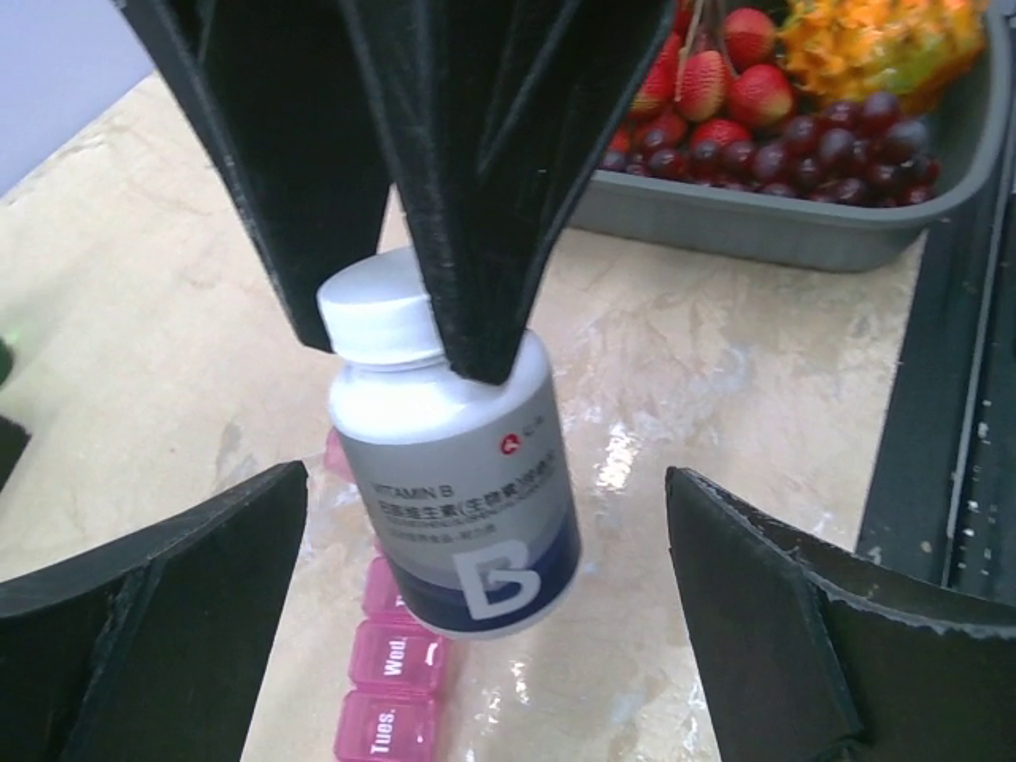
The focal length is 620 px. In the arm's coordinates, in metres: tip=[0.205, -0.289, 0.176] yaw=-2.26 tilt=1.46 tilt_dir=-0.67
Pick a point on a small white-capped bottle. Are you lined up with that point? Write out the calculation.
Small white-capped bottle: pixel (456, 459)
Where the gripper would land if lowered vertically: (483, 488)
Gap right in the image ≈ 0.001 m
Gap up in the image ≈ -0.008 m (measured in the arm's xy plane; from this camera angle, the point appears above the landing spot)
Image right, in the arm's axes = (cos(yaw), sin(yaw)) = (cos(-2.26), sin(-2.26)) = (-0.636, -0.772)
Image up, in the arm's axes = (-sin(yaw), cos(yaw)) = (0.772, -0.636)
Move = gap right × image right + gap up × image up = 0.001 × (-0.636, -0.772) + (-0.008) × (0.772, -0.636) = (-0.007, 0.004) m
Target = tip + move = (0.205, -0.289) + (-0.007, 0.004) = (0.198, -0.285) m
Length of the move = √((-0.007)² + 0.004²) = 0.008 m
Lined up (within 0.02 m)? 0.008 < 0.02, so yes
